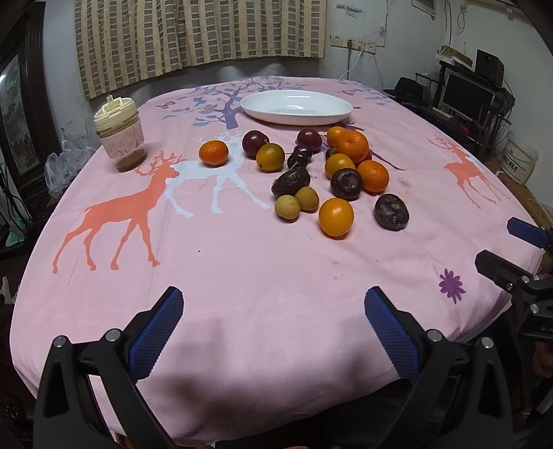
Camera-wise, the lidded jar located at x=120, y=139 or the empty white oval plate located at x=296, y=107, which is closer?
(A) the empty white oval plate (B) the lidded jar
B
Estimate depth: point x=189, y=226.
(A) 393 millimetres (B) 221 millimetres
B
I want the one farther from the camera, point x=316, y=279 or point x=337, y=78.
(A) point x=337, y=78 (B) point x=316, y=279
A
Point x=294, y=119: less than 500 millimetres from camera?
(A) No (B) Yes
B
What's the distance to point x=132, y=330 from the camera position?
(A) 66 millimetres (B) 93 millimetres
A
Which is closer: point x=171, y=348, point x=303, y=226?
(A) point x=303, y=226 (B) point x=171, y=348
B
